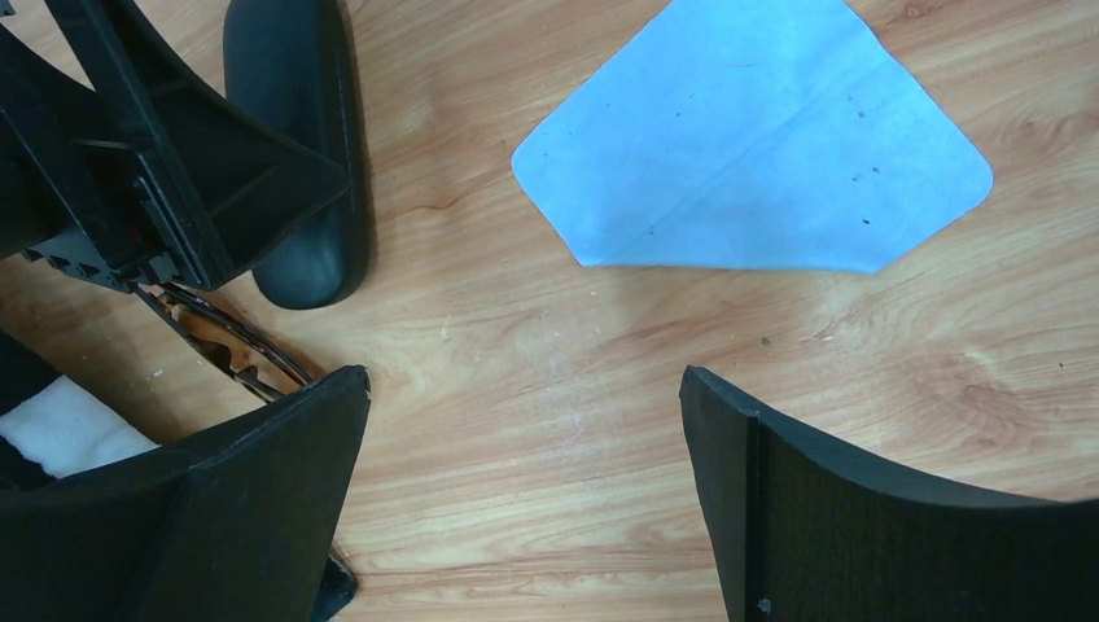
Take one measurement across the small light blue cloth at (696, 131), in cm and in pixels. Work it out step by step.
Actual span: about 16.5 cm
Edges: (536, 128), (966, 138)
Span in the image = sqrt((966 - 536)^2 + (138 - 128)^2) = 430 px
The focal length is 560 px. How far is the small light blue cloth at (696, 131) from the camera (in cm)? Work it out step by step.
Depth = focal length * actual span / span in the image = 560 * 16.5 / 430 = 21.5 cm
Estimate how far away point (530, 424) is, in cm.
26.8
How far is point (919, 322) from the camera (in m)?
0.209
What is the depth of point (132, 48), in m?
0.161
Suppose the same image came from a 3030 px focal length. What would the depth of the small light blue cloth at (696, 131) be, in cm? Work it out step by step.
Depth = focal length * actual span / span in the image = 3030 * 16.5 / 430 = 116.3 cm
